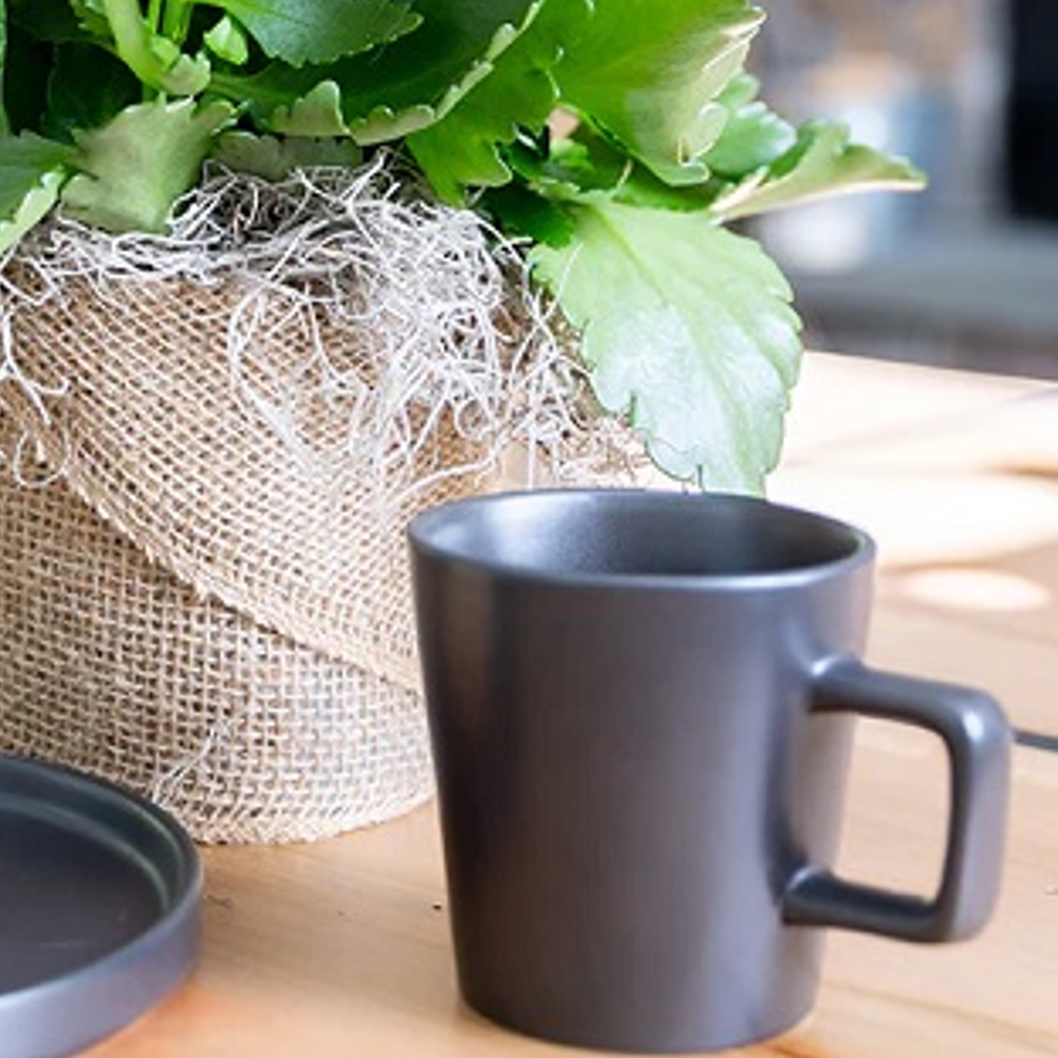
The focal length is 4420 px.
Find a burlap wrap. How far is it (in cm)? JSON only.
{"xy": [211, 496], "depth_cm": 96.1}
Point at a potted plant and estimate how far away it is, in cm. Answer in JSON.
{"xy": [266, 72], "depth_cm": 95.3}
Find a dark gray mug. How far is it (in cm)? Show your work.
Location: (669, 761)
Edges: (520, 496), (805, 1012)
Size in pixels = √((805 − 520)² + (1012 − 496)²) = 589 px
True size ≈ 11.3 cm
Depth = focal length × true size / size in pixels = 4420 × 11.3 / 589 = 84.8 cm
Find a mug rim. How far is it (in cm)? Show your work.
Location: (639, 506)
Edges: (408, 530), (873, 547)
Size in pixels = √((873 − 408)² + (547 − 530)²) = 465 px
True size ≈ 9.1 cm
Depth = focal length × true size / size in pixels = 4420 × 9.1 / 465 = 86.5 cm
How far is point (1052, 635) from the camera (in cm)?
120.2
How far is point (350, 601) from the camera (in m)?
0.977
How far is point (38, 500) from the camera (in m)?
0.979
